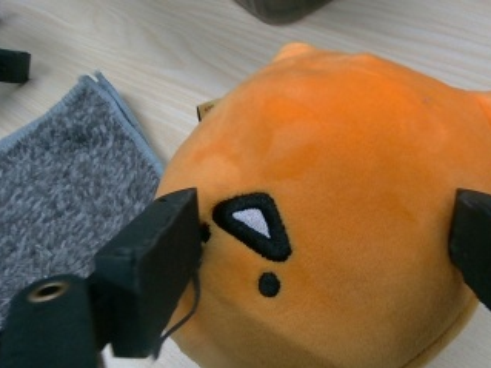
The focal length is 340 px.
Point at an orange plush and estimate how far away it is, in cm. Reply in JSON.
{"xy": [327, 159], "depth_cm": 8.3}
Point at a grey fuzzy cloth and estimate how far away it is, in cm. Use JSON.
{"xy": [65, 179], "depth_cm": 20.5}
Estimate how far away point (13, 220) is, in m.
0.194
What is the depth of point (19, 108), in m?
0.256
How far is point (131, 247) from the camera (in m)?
0.060
